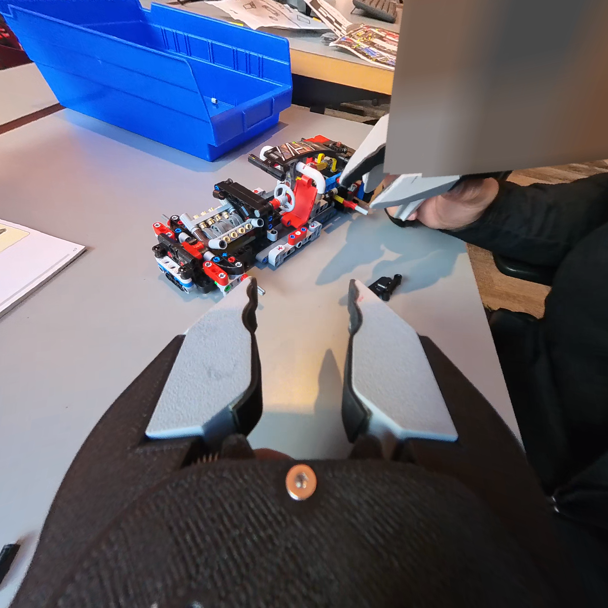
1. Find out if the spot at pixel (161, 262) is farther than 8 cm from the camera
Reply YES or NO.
YES
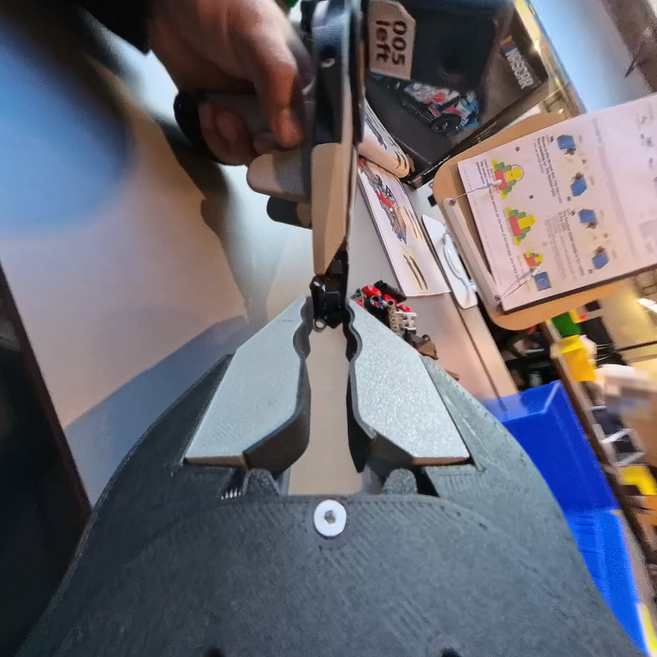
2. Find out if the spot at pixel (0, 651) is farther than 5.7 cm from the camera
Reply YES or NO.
YES
